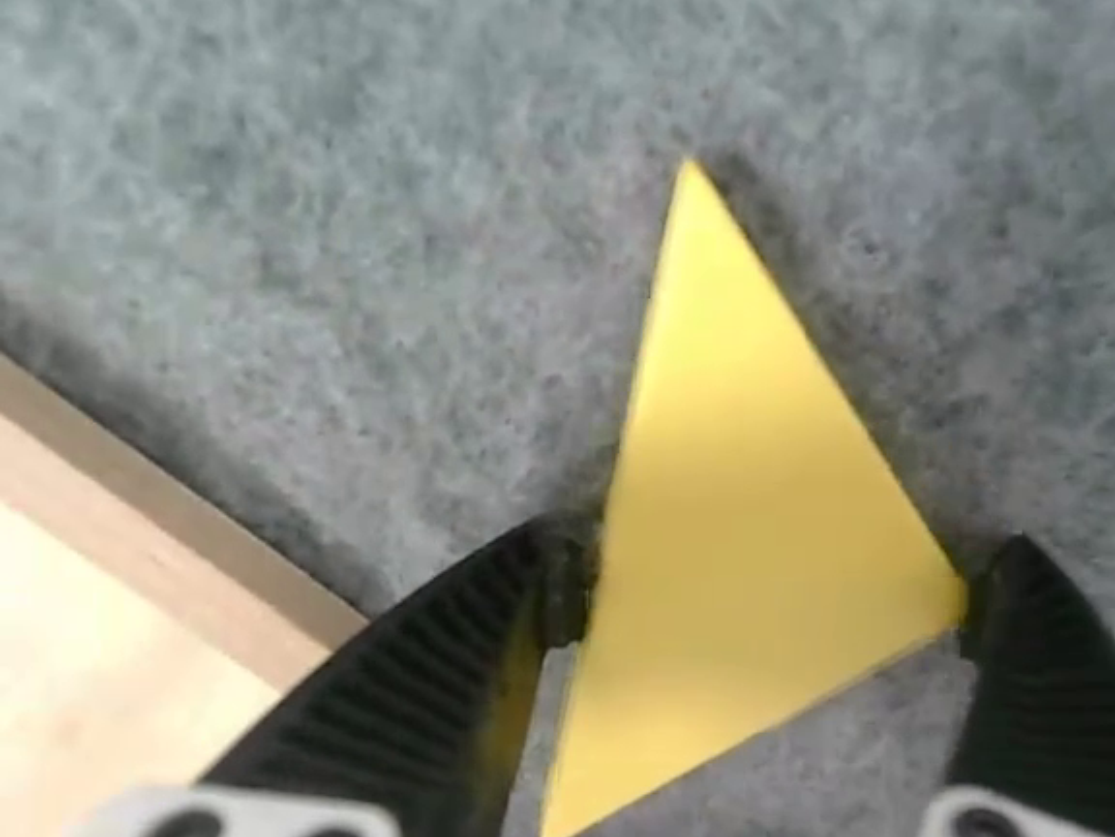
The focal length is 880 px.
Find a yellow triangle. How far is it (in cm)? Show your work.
Pixel: (771, 566)
Edge pixels: (607, 501), (952, 573)
Span in pixels = √((952 - 607)² + (573 - 501)²) = 352 px
Actual span ≈ 4.5 cm
Depth = focal length · actual span / span in pixels = 880 · 4.5 / 352 = 11.2 cm
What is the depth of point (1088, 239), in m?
0.104
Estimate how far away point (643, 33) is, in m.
0.095
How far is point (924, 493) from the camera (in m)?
0.117
